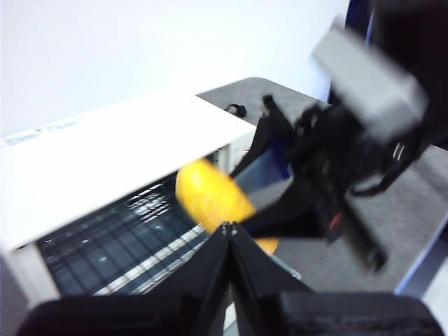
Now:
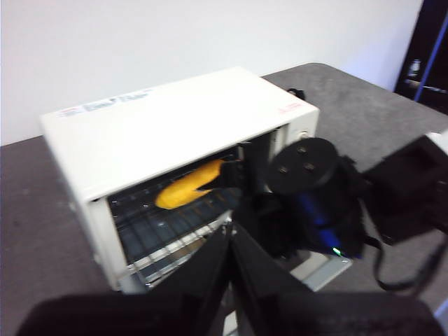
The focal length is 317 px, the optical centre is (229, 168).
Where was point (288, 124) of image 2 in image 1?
[229, 145]
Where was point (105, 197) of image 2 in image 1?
[34, 241]
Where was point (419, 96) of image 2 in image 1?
hidden
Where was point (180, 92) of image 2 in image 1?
[115, 117]
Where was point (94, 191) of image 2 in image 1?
[21, 237]
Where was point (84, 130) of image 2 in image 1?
[5, 167]
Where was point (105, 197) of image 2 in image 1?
[34, 242]
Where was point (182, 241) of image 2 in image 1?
[126, 276]
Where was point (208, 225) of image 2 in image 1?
[155, 255]
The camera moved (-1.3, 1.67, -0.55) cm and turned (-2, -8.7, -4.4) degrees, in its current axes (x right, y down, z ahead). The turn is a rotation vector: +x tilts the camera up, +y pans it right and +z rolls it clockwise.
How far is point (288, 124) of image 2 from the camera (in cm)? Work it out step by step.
In image 1: (229, 145)
Lens distortion: small
Corrected for the turn = (229, 145) rotated by (2, 8.7, 4.4) degrees = (280, 135)
Disparity in y = 135 − 124 = 11 px
Pixels from centre = 135 − 168 = -33 px
Depth = (focal length × move down − pixels from centre × move ahead) / disparity = (317 × 1.67 − (-33) × (-0.55)) / 11 = (529.39 − 18.15) / 11 = 511.24 / 11 = 46.5 cm
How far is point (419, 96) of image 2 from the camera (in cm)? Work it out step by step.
In image 1: hidden, so can't triangulate
Depth ≈ 167.5 cm
